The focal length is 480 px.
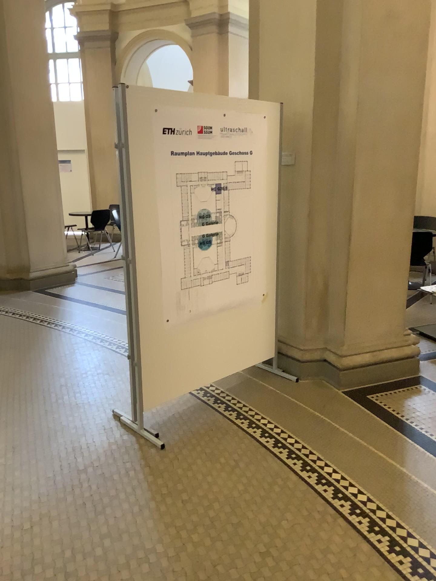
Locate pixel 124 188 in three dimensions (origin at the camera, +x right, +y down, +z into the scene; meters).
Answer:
(-0.50, -0.53, 2.56)

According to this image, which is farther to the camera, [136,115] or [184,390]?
[184,390]

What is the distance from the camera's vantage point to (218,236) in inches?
119

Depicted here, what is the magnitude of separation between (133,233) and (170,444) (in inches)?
47.4

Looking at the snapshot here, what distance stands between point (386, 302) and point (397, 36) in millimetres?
1759

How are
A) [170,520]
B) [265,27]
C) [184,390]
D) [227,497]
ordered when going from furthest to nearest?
[265,27] > [184,390] > [227,497] > [170,520]

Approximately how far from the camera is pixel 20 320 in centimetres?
495

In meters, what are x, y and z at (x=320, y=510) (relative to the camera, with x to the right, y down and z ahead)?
(0.46, 1.02, 2.20)

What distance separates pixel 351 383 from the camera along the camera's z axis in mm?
3424

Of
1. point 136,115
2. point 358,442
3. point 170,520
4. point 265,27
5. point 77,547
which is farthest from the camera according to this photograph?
point 265,27

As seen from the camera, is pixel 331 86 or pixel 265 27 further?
pixel 265 27

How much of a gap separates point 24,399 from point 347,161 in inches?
108

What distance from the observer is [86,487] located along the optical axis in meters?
2.38

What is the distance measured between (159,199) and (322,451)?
1655 millimetres

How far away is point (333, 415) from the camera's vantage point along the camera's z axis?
9.95ft

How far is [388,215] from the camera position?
11.0 ft

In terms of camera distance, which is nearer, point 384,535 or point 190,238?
point 384,535

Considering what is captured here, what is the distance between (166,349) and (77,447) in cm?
74

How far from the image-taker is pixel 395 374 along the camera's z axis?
3.53m

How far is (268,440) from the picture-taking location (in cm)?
277

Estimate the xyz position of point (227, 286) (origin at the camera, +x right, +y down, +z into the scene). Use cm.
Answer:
(5, -2, 317)

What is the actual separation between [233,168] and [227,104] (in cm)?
38

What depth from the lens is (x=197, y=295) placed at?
9.82 ft
